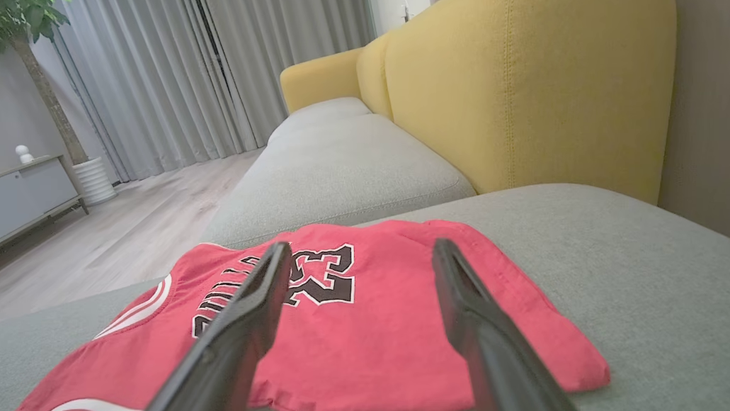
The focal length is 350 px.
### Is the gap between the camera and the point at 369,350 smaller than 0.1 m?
Nope.

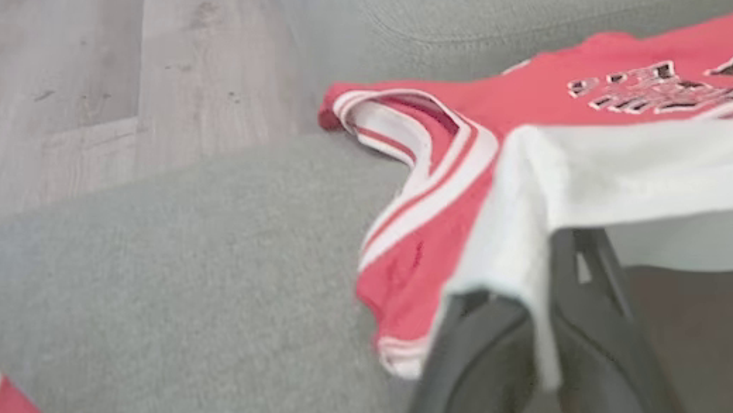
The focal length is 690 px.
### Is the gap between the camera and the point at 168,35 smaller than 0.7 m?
Nope.

